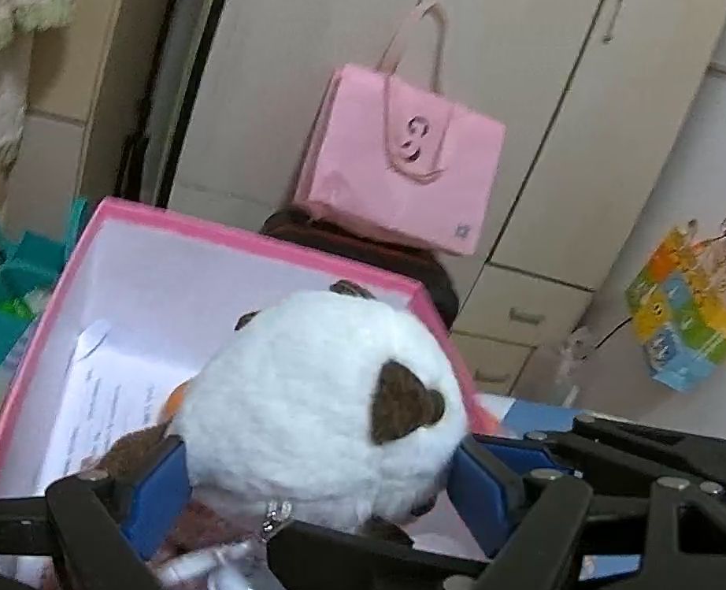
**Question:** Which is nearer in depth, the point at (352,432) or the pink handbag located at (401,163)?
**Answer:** The point at (352,432).

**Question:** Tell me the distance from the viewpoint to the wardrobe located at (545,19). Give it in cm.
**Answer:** About 100.2 cm.

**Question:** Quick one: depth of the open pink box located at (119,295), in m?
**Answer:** About 0.339 m.

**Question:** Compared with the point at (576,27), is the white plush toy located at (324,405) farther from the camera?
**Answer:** No.

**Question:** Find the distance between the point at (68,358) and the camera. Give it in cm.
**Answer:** About 30.7 cm.

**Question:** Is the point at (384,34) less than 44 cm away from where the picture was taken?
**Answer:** No.

